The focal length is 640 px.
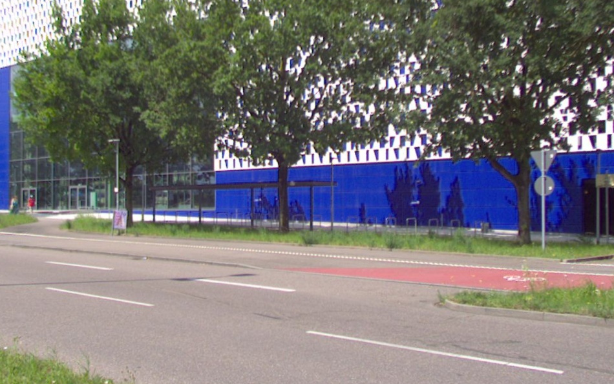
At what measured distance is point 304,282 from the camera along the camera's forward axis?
577 inches

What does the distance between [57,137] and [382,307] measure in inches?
1057

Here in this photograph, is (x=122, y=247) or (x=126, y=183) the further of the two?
(x=126, y=183)

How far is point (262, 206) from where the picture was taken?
47927mm

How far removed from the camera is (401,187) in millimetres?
42110

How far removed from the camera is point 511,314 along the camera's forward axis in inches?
397

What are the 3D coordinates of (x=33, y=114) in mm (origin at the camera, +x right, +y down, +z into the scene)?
(-16113, -4442, 36859)

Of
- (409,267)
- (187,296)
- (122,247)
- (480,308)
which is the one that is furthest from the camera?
(122,247)

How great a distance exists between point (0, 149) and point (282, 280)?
6174 cm

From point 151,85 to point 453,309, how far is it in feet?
87.3

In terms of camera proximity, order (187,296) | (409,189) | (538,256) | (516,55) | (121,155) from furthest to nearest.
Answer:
1. (409,189)
2. (121,155)
3. (516,55)
4. (538,256)
5. (187,296)

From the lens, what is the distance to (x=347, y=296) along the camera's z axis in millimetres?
12310

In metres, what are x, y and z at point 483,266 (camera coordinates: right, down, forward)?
(4.85, 2.01, 18.35)

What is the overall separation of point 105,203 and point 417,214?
3021 centimetres

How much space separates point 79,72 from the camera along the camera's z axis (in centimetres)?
3679

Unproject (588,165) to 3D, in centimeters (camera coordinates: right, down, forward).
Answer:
(1513, -140, 3631)

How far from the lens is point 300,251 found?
75.0 ft

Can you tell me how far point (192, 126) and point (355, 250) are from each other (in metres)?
10.9

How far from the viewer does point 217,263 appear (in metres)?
18.8

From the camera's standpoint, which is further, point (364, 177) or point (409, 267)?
point (364, 177)

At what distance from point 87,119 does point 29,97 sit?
4.62 meters

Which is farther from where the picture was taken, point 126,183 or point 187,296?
point 126,183

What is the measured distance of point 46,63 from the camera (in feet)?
120
